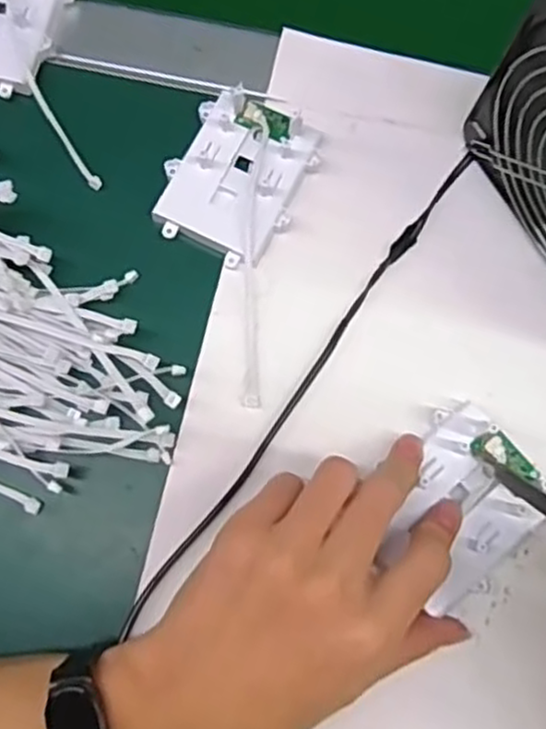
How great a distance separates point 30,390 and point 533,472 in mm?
237

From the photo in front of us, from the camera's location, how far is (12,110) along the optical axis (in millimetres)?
377

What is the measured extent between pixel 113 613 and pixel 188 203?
0.20 m

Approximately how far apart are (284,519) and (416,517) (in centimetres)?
7.3

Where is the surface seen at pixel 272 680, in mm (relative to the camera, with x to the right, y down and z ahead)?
(-1, 113, 283)

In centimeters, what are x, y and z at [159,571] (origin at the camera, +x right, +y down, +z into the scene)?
(-5.3, 9.1, 34.2)

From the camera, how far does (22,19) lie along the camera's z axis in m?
0.38

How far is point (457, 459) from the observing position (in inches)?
13.72

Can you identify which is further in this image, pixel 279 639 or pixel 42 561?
pixel 42 561

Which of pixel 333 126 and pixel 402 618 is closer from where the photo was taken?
pixel 402 618

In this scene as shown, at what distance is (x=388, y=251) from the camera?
37.5 centimetres

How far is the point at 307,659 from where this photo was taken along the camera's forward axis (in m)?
0.28

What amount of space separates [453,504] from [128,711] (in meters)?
0.16

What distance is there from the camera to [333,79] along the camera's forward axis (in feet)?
1.27

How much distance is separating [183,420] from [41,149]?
0.531 feet

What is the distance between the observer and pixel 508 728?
13.33 inches

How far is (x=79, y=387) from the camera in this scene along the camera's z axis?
351 mm

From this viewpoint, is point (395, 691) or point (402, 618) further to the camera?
point (395, 691)

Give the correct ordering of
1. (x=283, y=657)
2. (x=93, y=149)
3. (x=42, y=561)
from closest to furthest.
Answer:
(x=283, y=657) < (x=42, y=561) < (x=93, y=149)

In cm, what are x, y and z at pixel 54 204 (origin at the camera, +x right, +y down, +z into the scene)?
(-11.4, -8.5, 36.9)

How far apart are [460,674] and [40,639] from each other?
185 millimetres

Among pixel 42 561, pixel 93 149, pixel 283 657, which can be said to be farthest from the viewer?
pixel 93 149

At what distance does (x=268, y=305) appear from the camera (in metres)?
0.37
